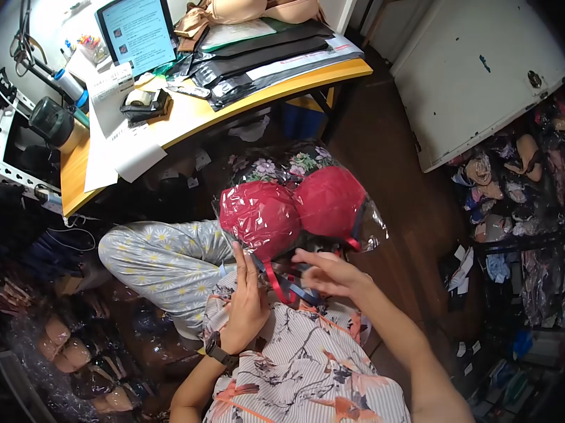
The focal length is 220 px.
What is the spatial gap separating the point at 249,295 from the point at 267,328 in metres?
0.087

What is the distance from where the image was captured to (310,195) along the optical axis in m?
0.408

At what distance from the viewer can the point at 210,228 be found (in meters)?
0.469

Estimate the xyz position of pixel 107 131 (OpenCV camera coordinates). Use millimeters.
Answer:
(-362, -171, 319)

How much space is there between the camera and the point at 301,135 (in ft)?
2.995

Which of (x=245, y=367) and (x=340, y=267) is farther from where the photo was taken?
(x=340, y=267)

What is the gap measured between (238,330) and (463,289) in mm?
1434

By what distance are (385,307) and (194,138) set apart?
101.9 centimetres

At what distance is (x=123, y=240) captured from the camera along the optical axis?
0.370 metres

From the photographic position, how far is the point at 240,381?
217 millimetres

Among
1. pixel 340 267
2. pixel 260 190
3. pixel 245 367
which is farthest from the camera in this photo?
pixel 260 190

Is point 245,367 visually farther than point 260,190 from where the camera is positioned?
No

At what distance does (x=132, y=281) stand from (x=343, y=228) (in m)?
0.454

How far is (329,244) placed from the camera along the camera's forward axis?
44.6 centimetres

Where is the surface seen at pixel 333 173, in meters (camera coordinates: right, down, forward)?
(0.110, -0.081, 0.451)

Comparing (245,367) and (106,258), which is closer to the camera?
(245,367)

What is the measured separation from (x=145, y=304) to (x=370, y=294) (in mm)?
768

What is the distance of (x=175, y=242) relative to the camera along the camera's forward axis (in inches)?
16.87

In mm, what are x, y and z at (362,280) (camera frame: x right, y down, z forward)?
(131, 111, 324)

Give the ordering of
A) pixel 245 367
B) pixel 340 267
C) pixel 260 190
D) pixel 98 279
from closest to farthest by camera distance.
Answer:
1. pixel 245 367
2. pixel 340 267
3. pixel 260 190
4. pixel 98 279

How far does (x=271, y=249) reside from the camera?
0.372 metres

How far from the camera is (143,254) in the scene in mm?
383

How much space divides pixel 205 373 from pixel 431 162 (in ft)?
4.513
